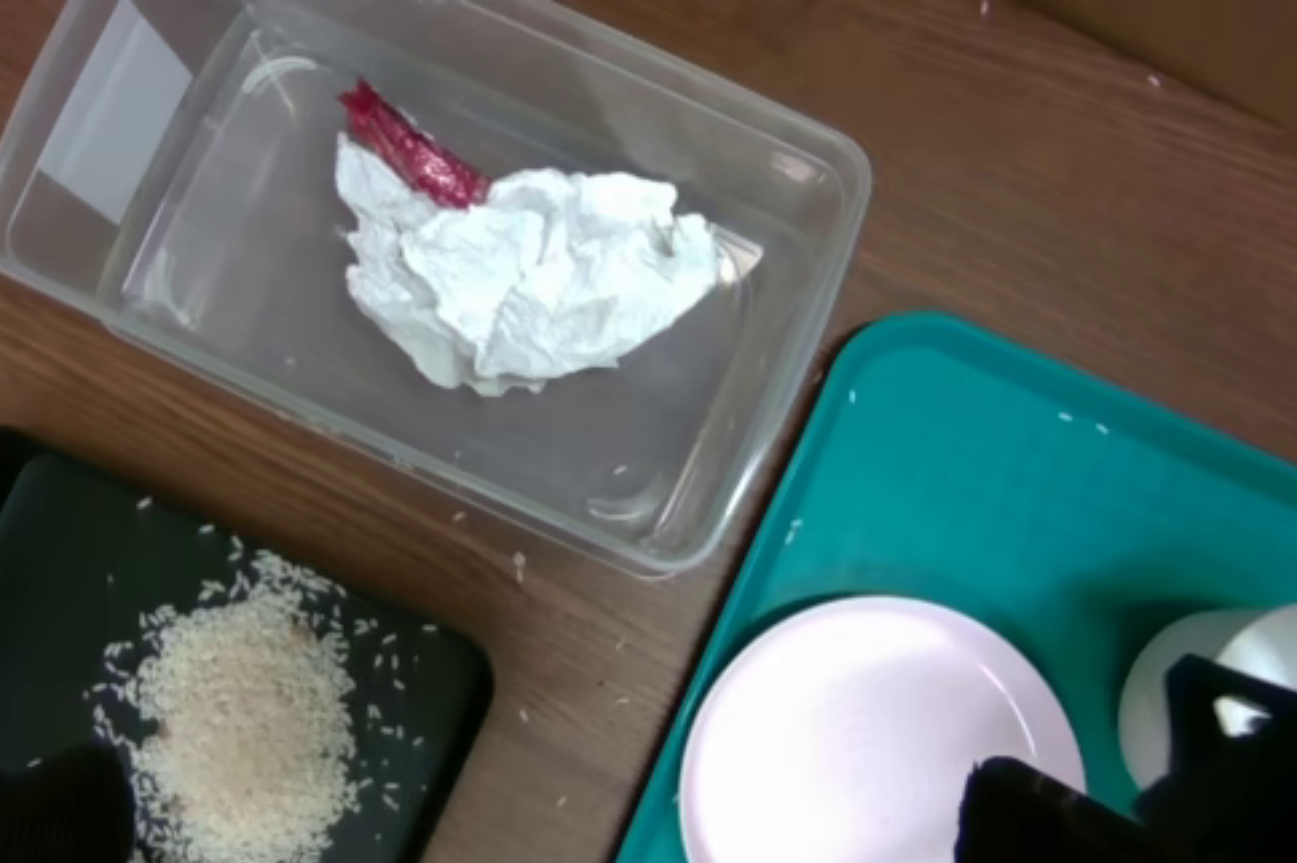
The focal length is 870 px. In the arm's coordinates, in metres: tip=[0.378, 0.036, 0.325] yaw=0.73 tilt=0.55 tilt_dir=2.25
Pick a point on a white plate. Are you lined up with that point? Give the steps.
White plate: at (877, 695)
Going straight down, the gripper lands at: (527, 614)
Error right in the picture ≈ 0.168 m
Error up in the picture ≈ -0.037 m
Picture right, in the arm's axes = (cos(yaw), sin(yaw)) = (cos(0.73), sin(0.73)) = (0.745, 0.667)
Picture up, in the arm's axes = (-sin(yaw), cos(yaw)) = (-0.667, 0.745)
Move = error right × picture right + error up × picture up = 0.168 × (0.745, 0.667) + (-0.037) × (-0.667, 0.745) = (0.150, 0.084) m
New position = tip + move = (0.378, 0.036) + (0.150, 0.084) = (0.528, 0.120) m
Length of the move = √(0.150² + 0.084²) = 0.172 m
Lined up (within 0.02 m)? 0.172 ≥ 0.02, so no
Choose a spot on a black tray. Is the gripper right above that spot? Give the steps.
Black tray: at (38, 564)
Going straight down, the gripper lands at: (527, 614)
Error right in the picture ≈ -0.238 m
Error up in the picture ≈ 0.021 m
Picture right, in the arm's axes = (cos(yaw), sin(yaw)) = (cos(0.73), sin(0.73)) = (0.745, 0.667)
Picture up, in the arm's axes = (-sin(yaw), cos(yaw)) = (-0.667, 0.745)
Move = error right × picture right + error up × picture up = -0.238 × (0.745, 0.667) + 0.021 × (-0.667, 0.745) = (-0.191, -0.143) m
New position = tip + move = (0.378, 0.036) + (-0.191, -0.143) = (0.187, -0.107) m
Length of the move = √((-0.191)² + (-0.143)²) = 0.239 m
Lined up (within 0.02 m)? 0.239 ≥ 0.02, so no
